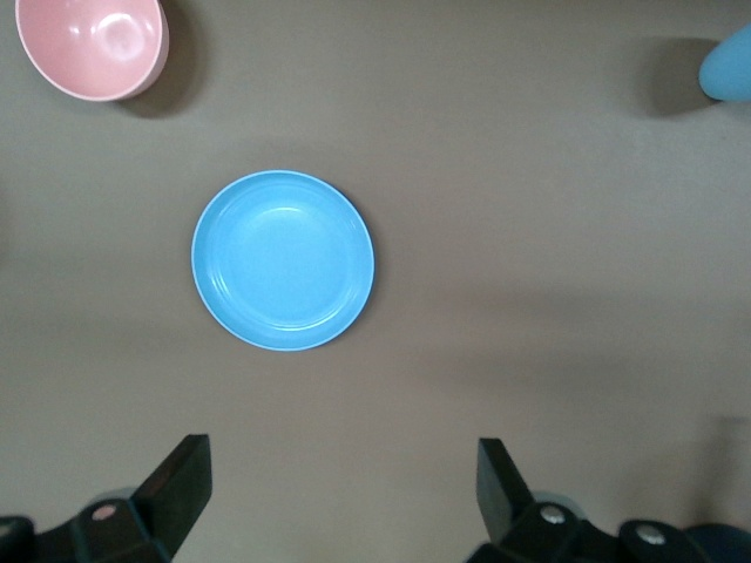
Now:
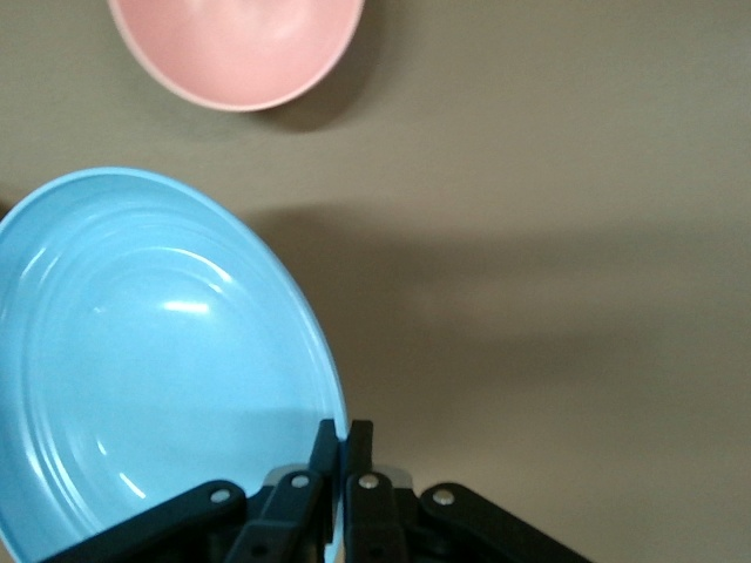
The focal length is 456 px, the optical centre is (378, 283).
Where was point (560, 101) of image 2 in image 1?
[298, 117]
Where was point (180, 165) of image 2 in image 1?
[66, 130]
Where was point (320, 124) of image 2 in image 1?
[155, 115]
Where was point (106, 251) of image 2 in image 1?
out of view
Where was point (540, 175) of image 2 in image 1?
[285, 160]
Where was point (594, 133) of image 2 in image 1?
[318, 138]
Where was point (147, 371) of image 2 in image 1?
out of view
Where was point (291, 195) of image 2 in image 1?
[135, 156]
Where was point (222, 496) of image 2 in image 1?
on the gripper
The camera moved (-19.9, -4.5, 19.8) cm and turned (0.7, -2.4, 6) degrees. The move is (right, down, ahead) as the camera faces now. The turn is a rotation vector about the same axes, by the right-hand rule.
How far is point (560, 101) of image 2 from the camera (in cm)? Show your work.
Match in image 1: (298, 117)
Lens distortion: small
With the camera's turn undone = (298, 117) rotated by (-0.7, 2.4, -6) degrees = (301, 133)
Disparity in x = 301 - 560 = -259 px
Pixels from centre = 301 - 378 = -77 px
Depth = (focal length · move right - pixels from centre · move ahead) / disparity = (456 · (-19.9) - (-77) · 19.8) / (-259) = (-9074.4 - (-1524.6)) / (-259) = -7549.8 / (-259) = 29.1 cm
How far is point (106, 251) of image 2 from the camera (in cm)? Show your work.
Match in image 1: out of view, so can't triangulate
Depth ≈ 16.9 cm
